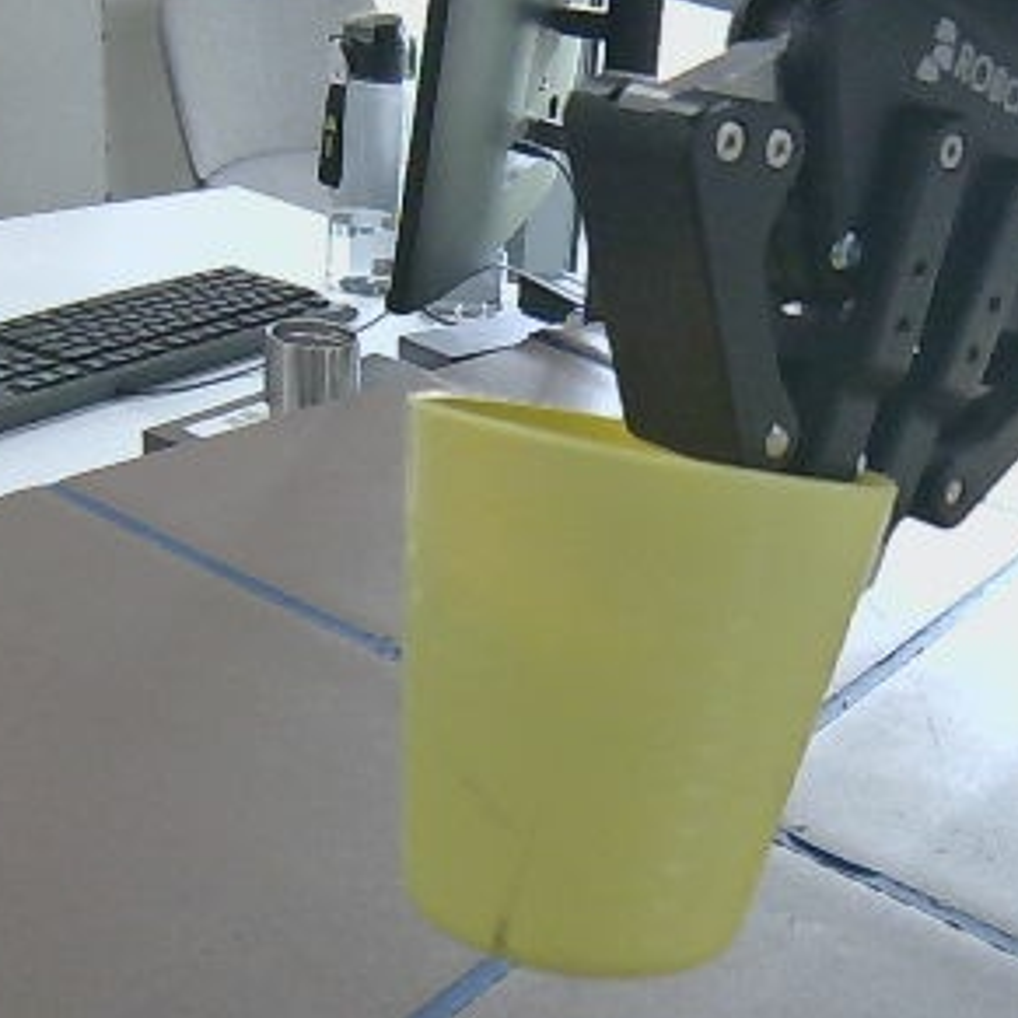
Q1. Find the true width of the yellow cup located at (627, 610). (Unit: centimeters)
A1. Probably around 6.9 centimeters.

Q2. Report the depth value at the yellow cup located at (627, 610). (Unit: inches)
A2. That's 10.0 inches.

